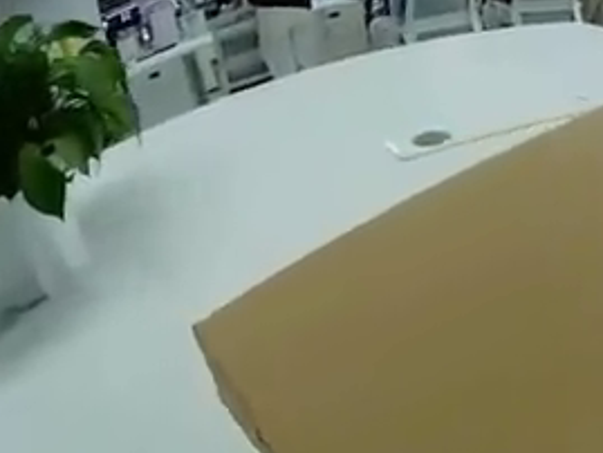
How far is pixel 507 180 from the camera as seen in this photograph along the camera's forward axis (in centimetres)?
17.7

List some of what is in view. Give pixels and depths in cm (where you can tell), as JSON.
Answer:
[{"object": "round cable port", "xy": [431, 137]}, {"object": "round white table", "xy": [36, 449]}, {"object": "closed brown cardboard shoe box", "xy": [507, 337], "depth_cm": 11.6}]

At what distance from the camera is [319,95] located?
788mm

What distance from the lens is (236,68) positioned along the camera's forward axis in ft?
9.832

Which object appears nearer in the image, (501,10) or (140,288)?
(140,288)

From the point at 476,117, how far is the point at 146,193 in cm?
44.1

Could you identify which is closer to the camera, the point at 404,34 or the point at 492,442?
the point at 492,442

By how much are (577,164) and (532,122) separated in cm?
34.7

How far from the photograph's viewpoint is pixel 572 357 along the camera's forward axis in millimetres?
104

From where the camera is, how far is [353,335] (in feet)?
0.440

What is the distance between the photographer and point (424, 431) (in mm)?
102

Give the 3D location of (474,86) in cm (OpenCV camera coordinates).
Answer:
(23.7, -21.0, 63.7)

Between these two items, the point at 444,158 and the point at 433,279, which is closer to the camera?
the point at 433,279

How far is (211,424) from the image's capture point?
10.15 inches

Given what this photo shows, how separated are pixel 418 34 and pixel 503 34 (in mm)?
1623

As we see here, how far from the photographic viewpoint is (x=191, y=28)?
493.4cm

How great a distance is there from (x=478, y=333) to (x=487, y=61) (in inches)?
29.53

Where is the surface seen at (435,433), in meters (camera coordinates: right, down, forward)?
(0.030, 0.049, 0.101)
